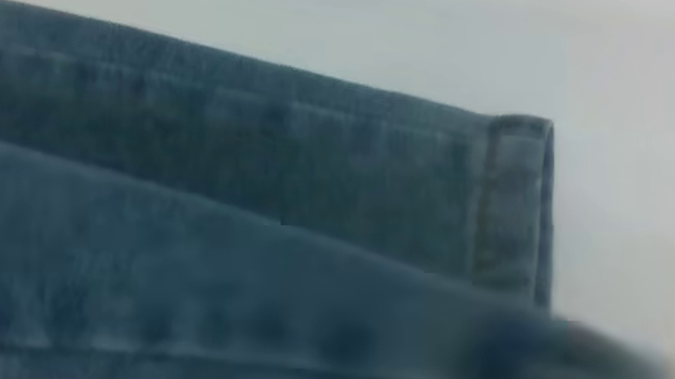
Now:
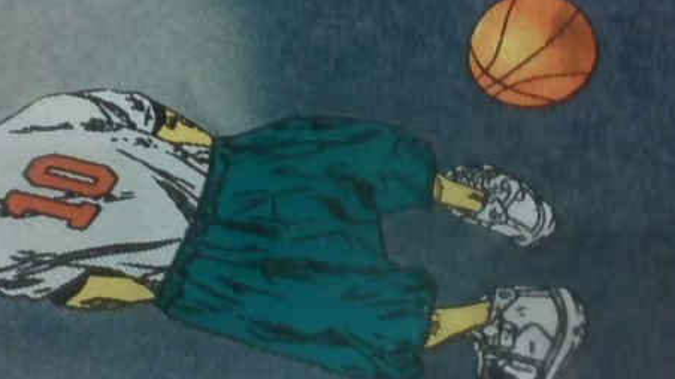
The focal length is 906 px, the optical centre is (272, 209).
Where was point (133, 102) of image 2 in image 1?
out of view
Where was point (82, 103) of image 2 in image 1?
out of view
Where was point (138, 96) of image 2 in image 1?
out of view
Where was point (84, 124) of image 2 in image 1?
out of view
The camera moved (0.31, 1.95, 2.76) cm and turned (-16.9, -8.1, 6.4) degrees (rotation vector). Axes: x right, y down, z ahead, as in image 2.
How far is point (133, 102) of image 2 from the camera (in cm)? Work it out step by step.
Match in image 1: out of view, so can't triangulate
Depth ≈ 19.6 cm
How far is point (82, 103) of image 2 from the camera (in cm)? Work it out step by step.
Match in image 1: out of view, so can't triangulate
Depth ≈ 19.7 cm
